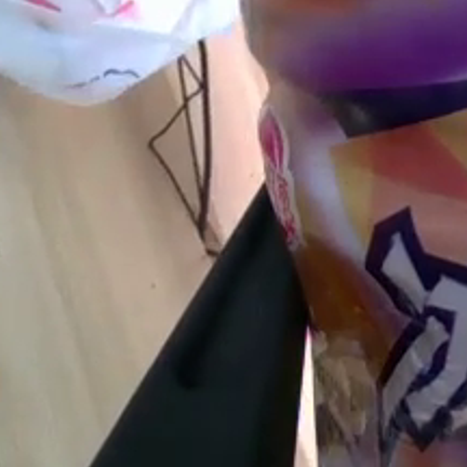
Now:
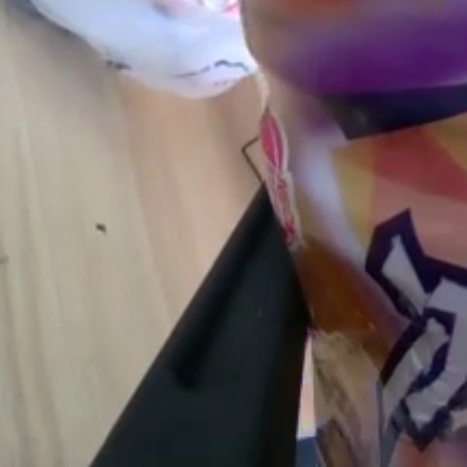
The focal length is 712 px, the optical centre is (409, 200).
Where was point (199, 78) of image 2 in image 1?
[91, 88]
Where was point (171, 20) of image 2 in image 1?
[52, 33]
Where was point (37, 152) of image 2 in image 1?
out of view
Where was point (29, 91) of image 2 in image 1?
out of view
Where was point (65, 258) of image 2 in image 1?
out of view
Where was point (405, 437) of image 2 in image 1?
on the gripper
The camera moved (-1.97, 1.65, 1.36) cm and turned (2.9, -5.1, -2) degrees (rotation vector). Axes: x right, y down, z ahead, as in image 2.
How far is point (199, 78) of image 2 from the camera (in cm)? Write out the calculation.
In image 1: (91, 88)
Lens distortion: small
With the camera's turn undone = (91, 88) rotated by (-2.9, 5.1, 2) degrees = (169, 118)
Disparity in y = 118 - 78 = 40 px
Pixels from centre = 118 - 200 = -82 px
Depth = (focal length × move down - pixels from centre × move ahead) / disparity = (712 × 1.65 - (-82) × 1.36) / 40 = (1174.8 - (-111.52)) / 40 = 1286.32 / 40 = 32.2 cm
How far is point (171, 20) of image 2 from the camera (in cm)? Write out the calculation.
In image 1: (52, 33)
Lens distortion: small
With the camera's turn undone = (52, 33) rotated by (-2.9, 5.1, 2) degrees = (136, 66)
Disparity in y = 66 - 20 = 46 px
Pixels from centre = 66 - 200 = -134 px
Depth = (focal length × move down - pixels from centre × move ahead) / disparity = (712 × 1.65 - (-134) × 1.36) / 46 = (1174.8 - (-182.24)) / 46 = 1357.04 / 46 = 29.5 cm
